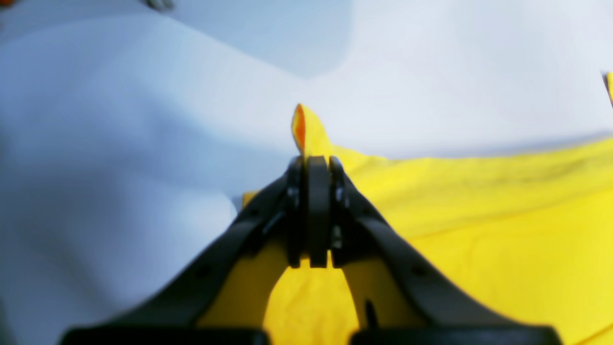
Compute the depth of the surface at (404, 258) in camera coordinates. [cm]
Approximately 6.6 cm.

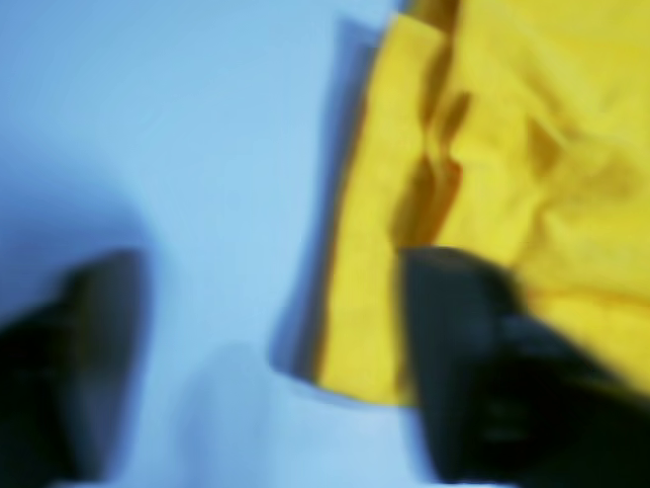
Compute the depth of the surface at (335, 419) in camera coordinates. [cm]
Approximately 18.0 cm.

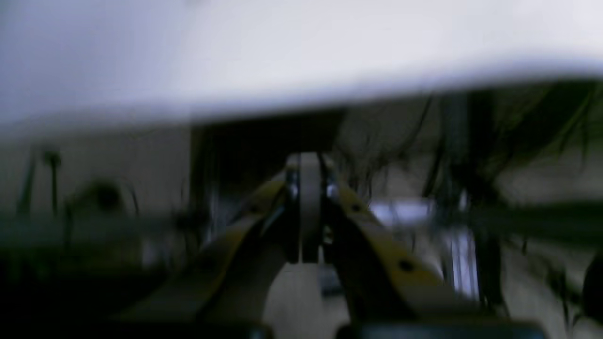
Compute the depth of the surface at (110, 28) in camera coordinates. [cm]
Approximately 21.3 cm.

